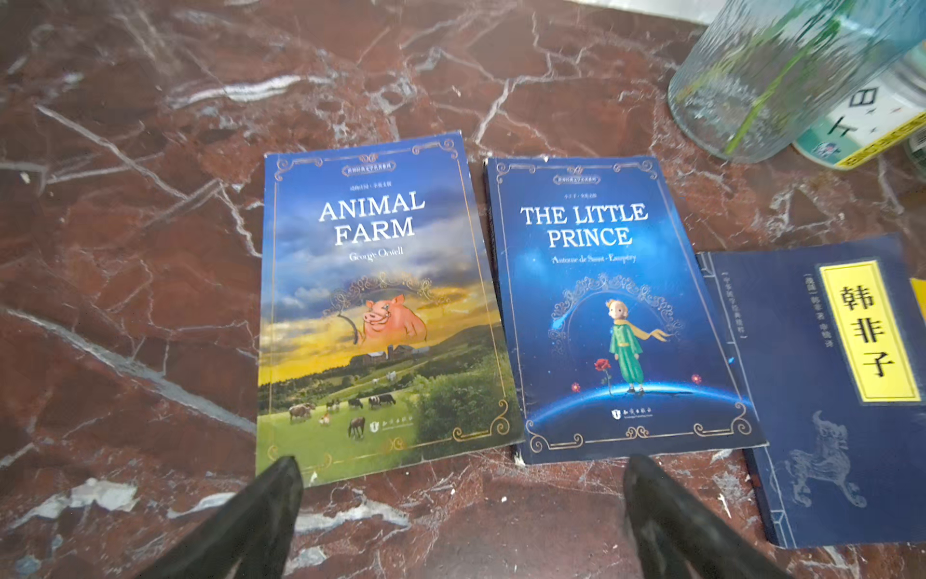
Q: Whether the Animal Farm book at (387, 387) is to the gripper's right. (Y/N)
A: N
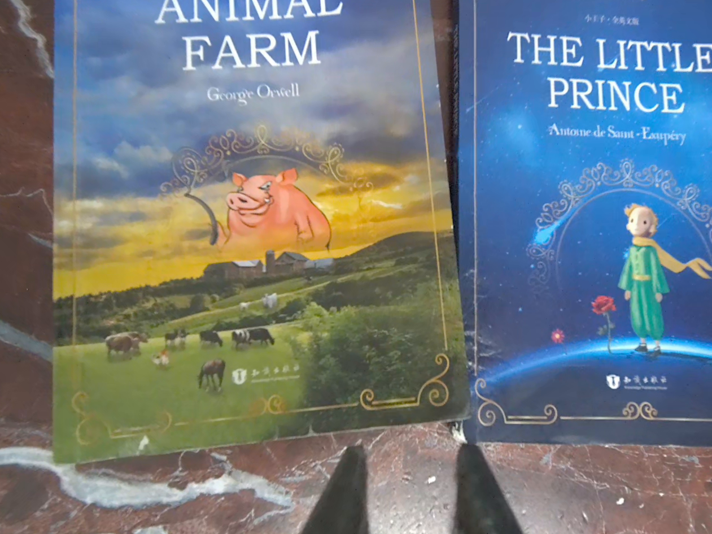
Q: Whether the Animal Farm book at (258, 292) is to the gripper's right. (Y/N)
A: N
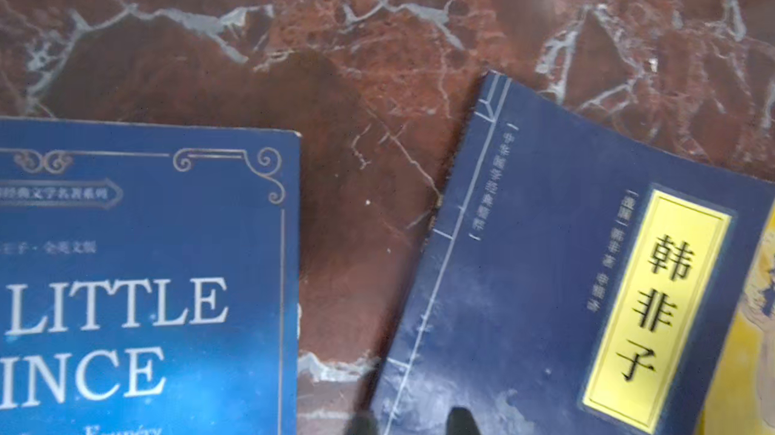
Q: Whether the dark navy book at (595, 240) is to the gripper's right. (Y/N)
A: Y
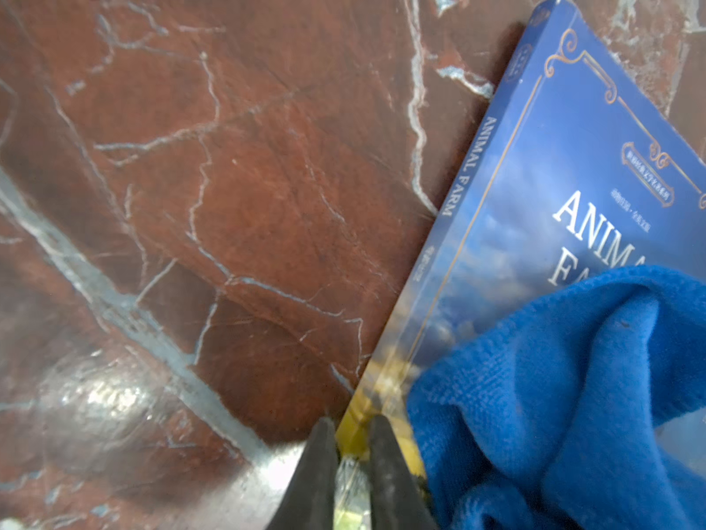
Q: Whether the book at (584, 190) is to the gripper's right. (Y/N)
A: Y
